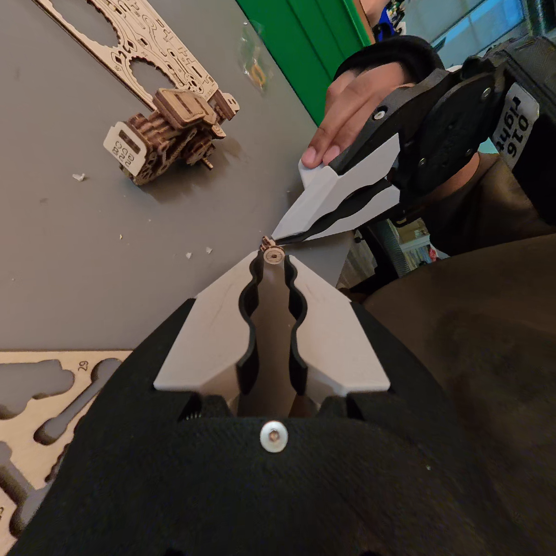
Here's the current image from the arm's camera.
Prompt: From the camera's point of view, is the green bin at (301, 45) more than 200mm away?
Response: Yes

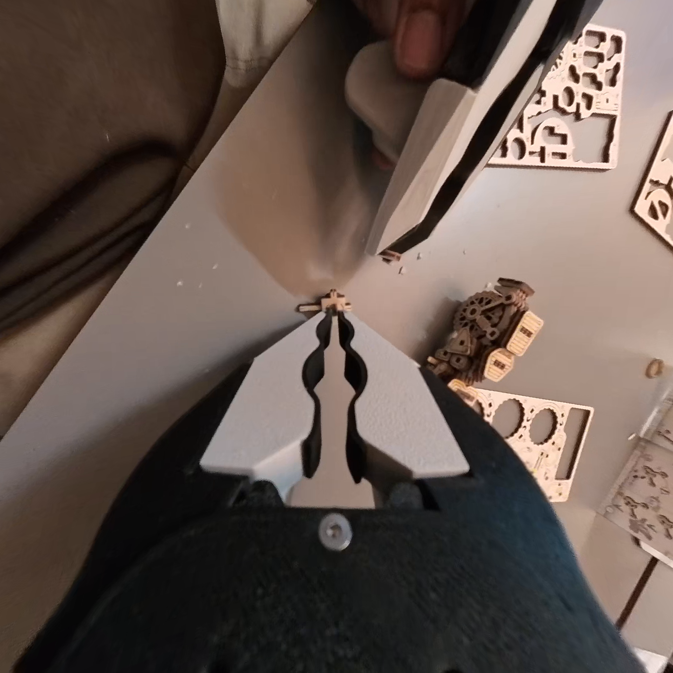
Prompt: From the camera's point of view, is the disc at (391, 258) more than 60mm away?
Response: Yes

